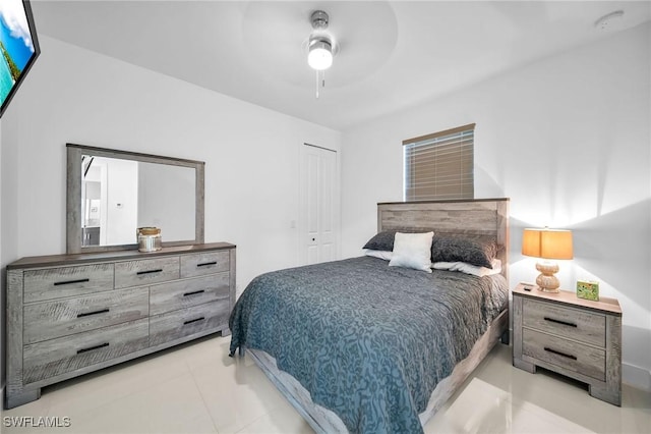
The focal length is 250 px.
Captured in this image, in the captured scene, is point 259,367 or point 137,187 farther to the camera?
point 137,187

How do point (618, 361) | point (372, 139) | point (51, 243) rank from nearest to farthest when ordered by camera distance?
1. point (618, 361)
2. point (51, 243)
3. point (372, 139)

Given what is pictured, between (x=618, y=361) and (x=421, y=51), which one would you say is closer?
(x=618, y=361)

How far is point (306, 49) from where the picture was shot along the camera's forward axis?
2.06 m

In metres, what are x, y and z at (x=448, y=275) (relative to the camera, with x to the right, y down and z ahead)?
(1.05, 0.50, 2.19)

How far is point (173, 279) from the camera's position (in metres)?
2.31

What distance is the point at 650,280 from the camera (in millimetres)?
1853

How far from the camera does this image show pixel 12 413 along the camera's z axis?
1.60 metres

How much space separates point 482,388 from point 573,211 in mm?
1642

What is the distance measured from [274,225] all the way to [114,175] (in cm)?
175

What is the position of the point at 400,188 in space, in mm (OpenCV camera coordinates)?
(1014, -379, 3455)

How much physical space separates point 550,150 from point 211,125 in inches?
134

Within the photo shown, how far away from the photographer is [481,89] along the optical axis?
8.85 ft

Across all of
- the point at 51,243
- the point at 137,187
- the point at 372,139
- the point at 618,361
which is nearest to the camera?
the point at 618,361

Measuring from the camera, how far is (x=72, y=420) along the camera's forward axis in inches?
61.2

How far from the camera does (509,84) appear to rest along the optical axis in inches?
98.9

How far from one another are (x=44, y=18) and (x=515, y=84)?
3.93m

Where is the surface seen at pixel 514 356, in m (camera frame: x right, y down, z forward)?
(1.56, 1.15, 2.10)

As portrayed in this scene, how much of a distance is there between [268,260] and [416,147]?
2.46m

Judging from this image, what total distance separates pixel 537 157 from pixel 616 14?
103cm

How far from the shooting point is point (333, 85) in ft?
8.86

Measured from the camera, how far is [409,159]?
3398mm

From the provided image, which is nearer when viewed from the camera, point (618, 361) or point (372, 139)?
point (618, 361)
